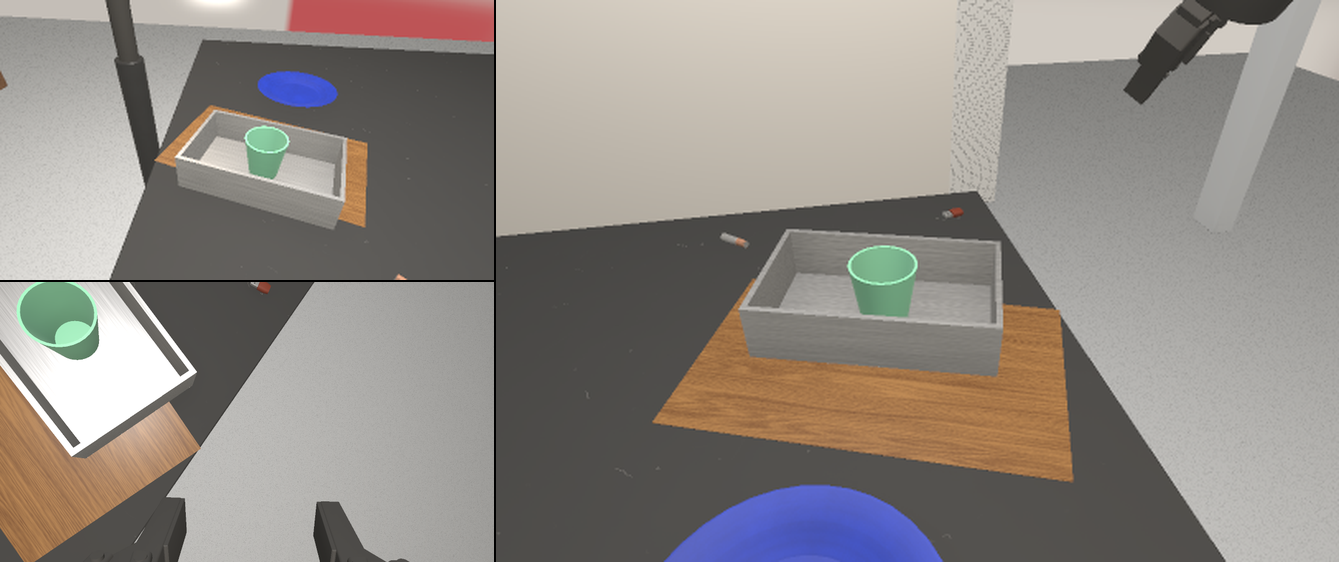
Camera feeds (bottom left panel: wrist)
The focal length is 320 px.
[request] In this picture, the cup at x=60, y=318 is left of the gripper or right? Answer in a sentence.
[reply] Relative to my fingers, the cup at x=60, y=318 is on my left.
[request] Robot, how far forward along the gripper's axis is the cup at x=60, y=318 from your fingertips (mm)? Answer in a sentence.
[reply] Moving straight along its axis, the tool tip reaches the level of the cup at x=60, y=318 after 281 mm.
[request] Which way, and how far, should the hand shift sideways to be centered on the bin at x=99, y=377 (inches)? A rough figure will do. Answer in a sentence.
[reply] The lateral move that lines the hand up with the bin at x=99, y=377 is 8 in left.
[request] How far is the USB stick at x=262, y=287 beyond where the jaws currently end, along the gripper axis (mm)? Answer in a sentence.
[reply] The USB stick at x=262, y=287 lies ahead of the gripper tips, along the gripper axis, by 392 mm.
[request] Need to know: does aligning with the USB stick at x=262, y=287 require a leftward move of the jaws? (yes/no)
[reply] no
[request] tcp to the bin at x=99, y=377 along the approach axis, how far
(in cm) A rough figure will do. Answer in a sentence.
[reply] The fingertips would draw even with the bin at x=99, y=377 after a forward move of 27 cm.
